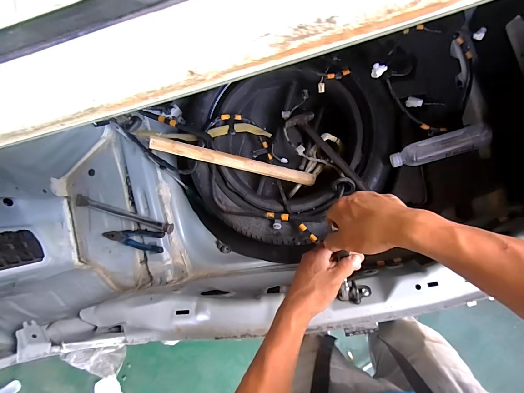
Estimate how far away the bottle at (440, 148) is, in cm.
65.3
